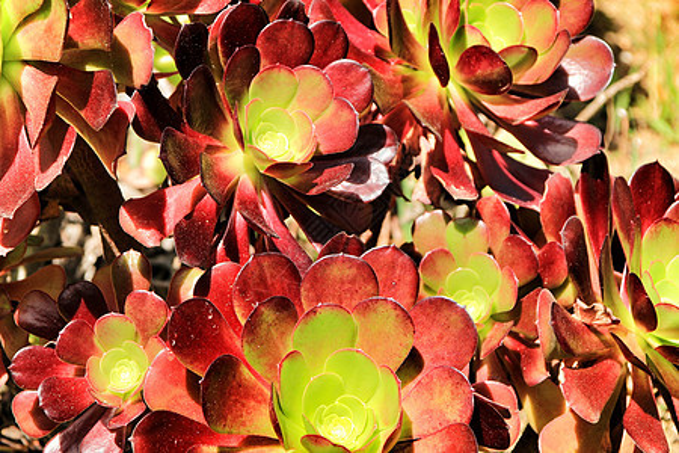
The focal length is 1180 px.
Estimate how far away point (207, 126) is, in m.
0.59
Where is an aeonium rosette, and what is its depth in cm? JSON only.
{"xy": [467, 272], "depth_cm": 64.3}
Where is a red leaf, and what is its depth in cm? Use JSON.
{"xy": [234, 399], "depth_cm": 54.9}
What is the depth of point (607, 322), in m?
0.60
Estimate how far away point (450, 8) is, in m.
0.62
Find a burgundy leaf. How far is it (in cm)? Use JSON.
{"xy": [595, 201], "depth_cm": 64.9}
